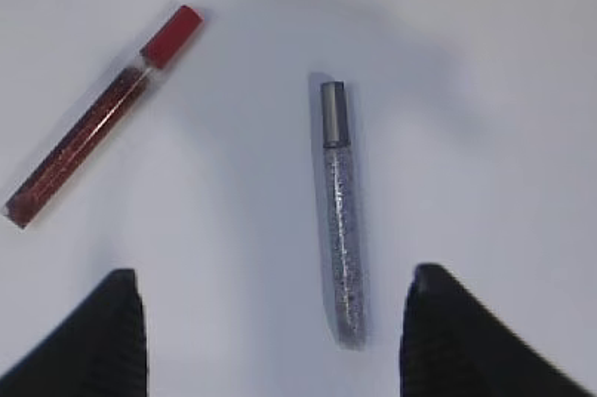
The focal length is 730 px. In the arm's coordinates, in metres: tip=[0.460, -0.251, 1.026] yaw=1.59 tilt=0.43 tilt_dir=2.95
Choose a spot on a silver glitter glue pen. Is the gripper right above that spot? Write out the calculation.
Silver glitter glue pen: at (339, 211)
Where the gripper would land: (217, 185)
Gap right in the image: about 0.059 m
Gap up in the image: about -0.013 m
Image right, in the arm's axes = (cos(yaw), sin(yaw)) = (cos(1.59), sin(1.59)) = (-0.019, 1.000)
Image up, in the arm's axes = (-sin(yaw), cos(yaw)) = (-1.000, -0.019)
Move = gap right * image right + gap up * image up = 0.059 * (-0.019, 1.000) + (-0.013) * (-1.000, -0.019) = (0.012, 0.059) m
Goal = tip + move = (0.460, -0.251) + (0.012, 0.059) = (0.472, -0.192) m
Distance to move = sqrt(0.012^2 + 0.059^2) = 0.060 m
Lined up (within 0.02 m)? 0.060 >= 0.02, so no
